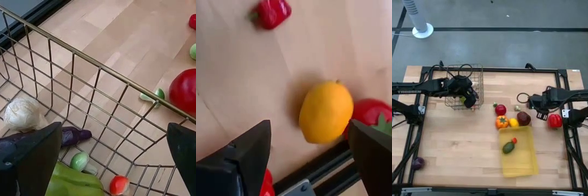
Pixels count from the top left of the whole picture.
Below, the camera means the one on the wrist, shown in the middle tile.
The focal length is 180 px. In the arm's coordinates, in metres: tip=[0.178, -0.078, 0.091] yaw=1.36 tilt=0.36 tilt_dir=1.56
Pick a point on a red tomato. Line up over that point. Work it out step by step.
Red tomato: at (373, 114)
Spot straight below the gripper: (269, 88)
Offset right in the picture: about 0.118 m
Offset up in the picture: about -0.032 m
Picture right, in the arm's axes = (cos(yaw), sin(yaw)) = (cos(1.36), sin(1.36)) = (0.209, 0.978)
Picture up, in the arm's axes = (-sin(yaw), cos(yaw)) = (-0.978, 0.209)
Move = offset right * picture right + offset up * picture up = 0.118 * (0.209, 0.978) + (-0.032) * (-0.978, 0.209) = (0.056, 0.109) m
New position = tip + move = (0.178, -0.078) + (0.056, 0.109) = (0.234, 0.031) m
Length of the move = sqrt(0.056^2 + 0.109^2) = 0.123 m
Lined up before moving (within 0.02 m)? 0.123 >= 0.02, so no
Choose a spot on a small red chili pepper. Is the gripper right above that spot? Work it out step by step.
Small red chili pepper: at (271, 13)
Spot straight below the gripper: (269, 88)
Offset right in the picture: about -0.002 m
Offset up in the picture: about 0.076 m
Picture right, in the arm's axes = (cos(yaw), sin(yaw)) = (cos(1.36), sin(1.36)) = (0.209, 0.978)
Picture up, in the arm's axes = (-sin(yaw), cos(yaw)) = (-0.978, 0.209)
Move = offset right * picture right + offset up * picture up = -0.002 * (0.209, 0.978) + 0.076 * (-0.978, 0.209) = (-0.075, 0.014) m
New position = tip + move = (0.178, -0.078) + (-0.075, 0.014) = (0.103, -0.064) m
Length of the move = sqrt((-0.075)^2 + 0.014^2) = 0.076 m
Lined up (within 0.02 m)? 0.076 >= 0.02, so no
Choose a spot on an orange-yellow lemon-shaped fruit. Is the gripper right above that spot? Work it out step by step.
Orange-yellow lemon-shaped fruit: at (325, 111)
Spot straight below the gripper: (269, 88)
Offset right in the picture: about 0.050 m
Offset up in the picture: about -0.019 m
Picture right, in the arm's axes = (cos(yaw), sin(yaw)) = (cos(1.36), sin(1.36)) = (0.209, 0.978)
Picture up, in the arm's axes = (-sin(yaw), cos(yaw)) = (-0.978, 0.209)
Move = offset right * picture right + offset up * picture up = 0.050 * (0.209, 0.978) + (-0.019) * (-0.978, 0.209) = (0.029, 0.045) m
New position = tip + move = (0.178, -0.078) + (0.029, 0.045) = (0.207, -0.033) m
Length of the move = sqrt(0.029^2 + 0.045^2) = 0.054 m
Lined up (within 0.02 m)? 0.054 >= 0.02, so no
